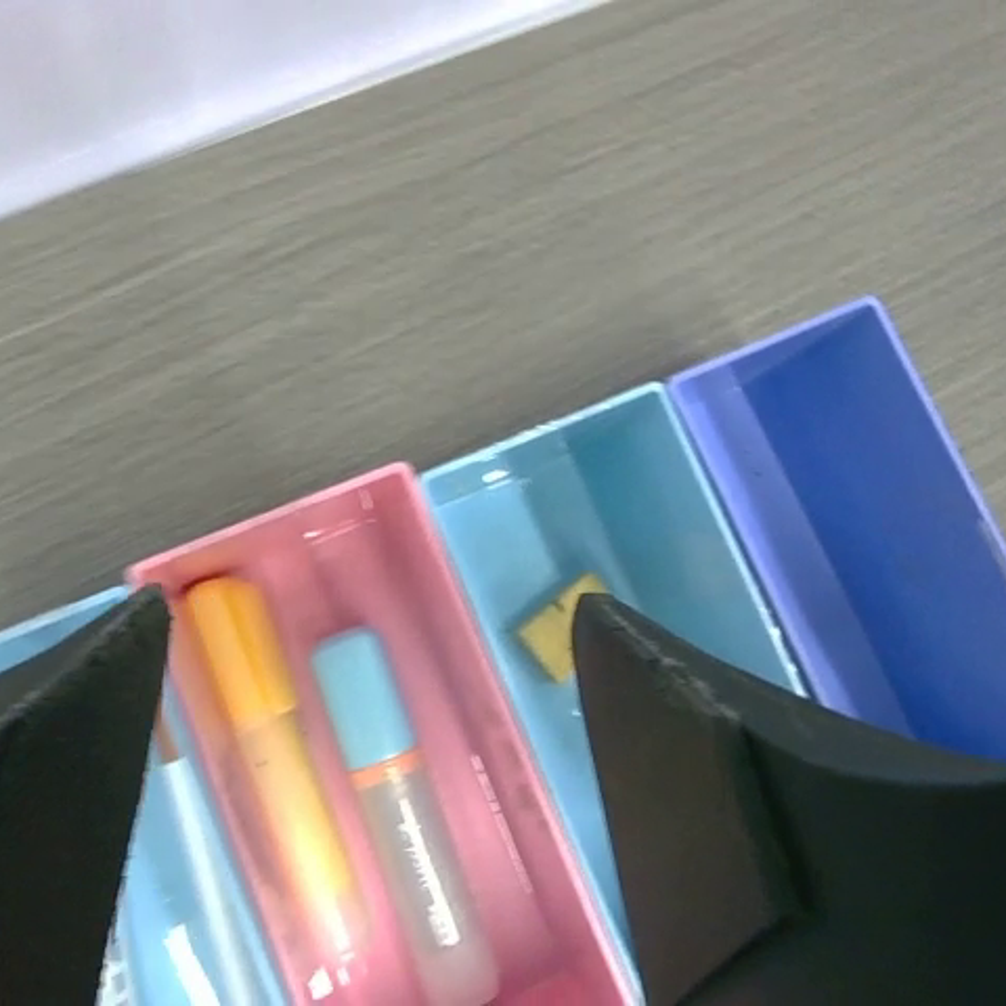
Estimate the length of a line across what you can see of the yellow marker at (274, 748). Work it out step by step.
Real size ≈ 11.3 cm
Opposite edges: (216, 579), (346, 956)
Apparent size = √((346 − 216)² + (956 − 579)²) = 399 px
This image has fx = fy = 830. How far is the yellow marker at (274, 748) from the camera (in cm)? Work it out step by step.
Distance = focal length × real size ÷ apparent size = 830 × 11.3 ÷ 399 = 23.5 cm
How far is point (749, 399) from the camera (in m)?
0.296
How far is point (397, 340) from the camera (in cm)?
29.1
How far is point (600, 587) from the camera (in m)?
0.273
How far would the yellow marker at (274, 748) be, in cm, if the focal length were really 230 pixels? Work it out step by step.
Distance = focal length × real size ÷ apparent size = 230 × 11.3 ÷ 399 = 6.5 cm
